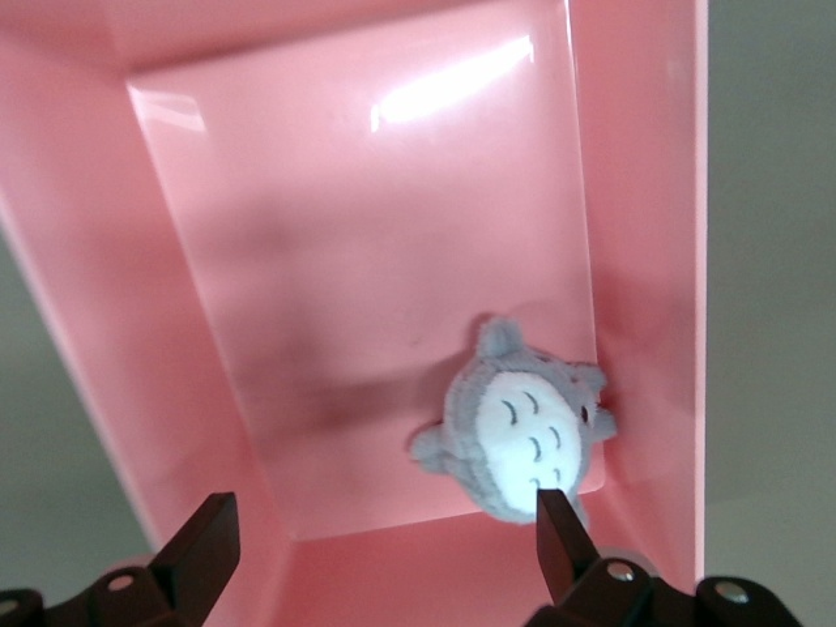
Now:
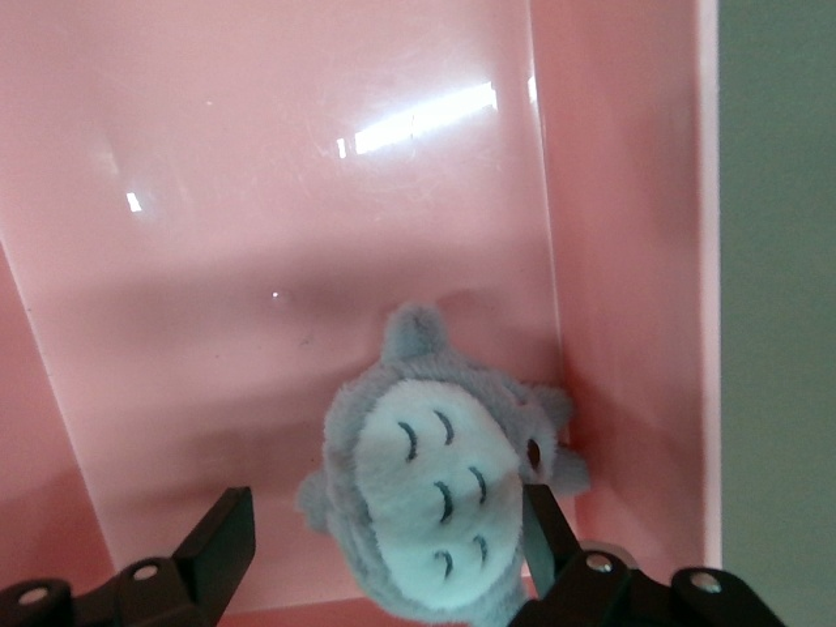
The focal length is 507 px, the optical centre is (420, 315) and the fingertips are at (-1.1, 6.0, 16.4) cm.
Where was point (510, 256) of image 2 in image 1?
[560, 277]
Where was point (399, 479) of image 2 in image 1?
[508, 436]
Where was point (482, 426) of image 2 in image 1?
[555, 400]
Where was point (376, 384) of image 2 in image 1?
[484, 376]
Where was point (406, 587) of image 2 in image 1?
[512, 501]
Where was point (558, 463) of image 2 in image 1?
[597, 418]
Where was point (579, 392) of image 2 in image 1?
[608, 368]
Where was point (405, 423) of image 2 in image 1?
[507, 402]
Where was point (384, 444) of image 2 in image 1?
[496, 416]
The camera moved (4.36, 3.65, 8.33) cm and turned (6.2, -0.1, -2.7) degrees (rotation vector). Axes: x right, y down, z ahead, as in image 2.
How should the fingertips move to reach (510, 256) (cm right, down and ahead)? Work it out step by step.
Match in image 1: (560, 277)
Lens distortion: small
Corrected for the turn = (560, 277) rotated by (-6.2, 0.1, 2.7) degrees = (561, 339)
Shift in y = 339 − 256 = 83 px
Pixels from centre = 339 − 315 = 24 px
Depth = (focal length × move down − pixels from centre × move ahead) / shift = (507 × 3.65 − 24 × 8.33) / 83 = (1850.55 − 199.92) / 83 = 1650.63 / 83 = 19.9 cm
Right of the camera = (x − centre x) × depth / focal length = (510 − 420) × 19.9 / 507 = 3.5 cm
Down from the camera = (y − centre y) × depth / focal length = (256 − 315) × 19.9 / 507 = -2.3 cm
Offset = (right, down, depth) − fingertips = (3.5, -2.3, 19.9) − (-1.1, 6.0, 16.4) = (4.6, -8.3, 3.5) cm
Is that point where the fingertips would close? no
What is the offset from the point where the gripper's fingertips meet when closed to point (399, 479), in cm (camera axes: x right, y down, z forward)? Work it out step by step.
Match in image 1: (508, 436)
Lens distortion: small
Corrected for the turn = (508, 436) rotated by (-6.2, 0.1, 2.7) degrees = (505, 500)
Shift in x = 505 − 399 = 106 px
Pixels from centre = 505 − 420 = 85 px
Depth = (focal length × move right − pixels from centre × move ahead) / shift = (507 × 4.36 − 85 × 8.33) / 106 = (2210.52 − 708.05) / 106 = 1502.47 / 106 = 14.2 cm
Right of the camera = (x − centre x) × depth / focal length = (399 − 420) × 14.2 / 507 = -0.6 cm
Down from the camera = (y − centre y) × depth / focal length = (479 − 315) × 14.2 / 507 = 4.6 cm
Offset = (right, down, depth) − fingertips = (-0.6, 4.6, 14.2) − (-1.1, 6.0, 16.4) = (0.5, -1.4, -2.2) cm
Is that point where the fingertips would close? maybe
